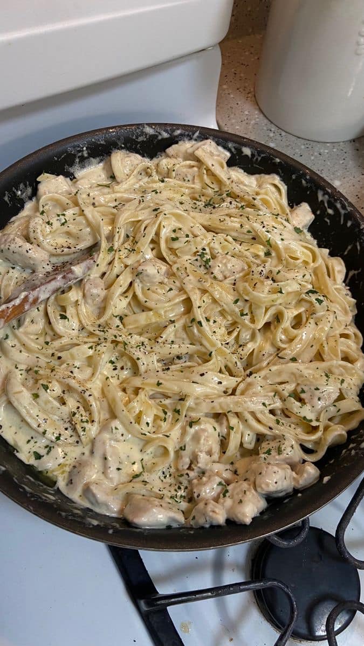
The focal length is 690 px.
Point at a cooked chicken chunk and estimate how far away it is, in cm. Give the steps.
Location: (151, 512)
Opposite edges: (125, 507), (184, 519)
Size in pixels = √((184 − 125)² + (519 − 507)²) = 60 px
True size ≈ 4.1 cm
Depth = focal length × true size ÷ size in pixels = 690 × 4.1 ÷ 60 = 47.1 cm
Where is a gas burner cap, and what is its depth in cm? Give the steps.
Location: (306, 582)
Opposite edges: (266, 540), (340, 632)
Size in pixels = √((340 − 266)² + (632 − 540)²) = 118 px
True size ≈ 8.6 cm
Depth = focal length × true size ÷ size in pixels = 690 × 8.6 ÷ 118 = 50.3 cm
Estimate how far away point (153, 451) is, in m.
0.520
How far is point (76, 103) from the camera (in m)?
0.585
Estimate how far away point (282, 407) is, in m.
0.542
